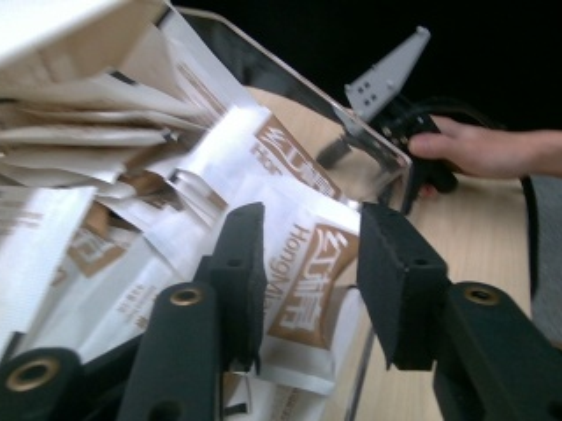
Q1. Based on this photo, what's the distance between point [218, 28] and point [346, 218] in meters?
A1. 0.084 metres

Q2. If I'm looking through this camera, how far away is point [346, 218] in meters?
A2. 0.139 metres

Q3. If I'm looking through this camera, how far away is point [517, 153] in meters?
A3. 0.353 metres

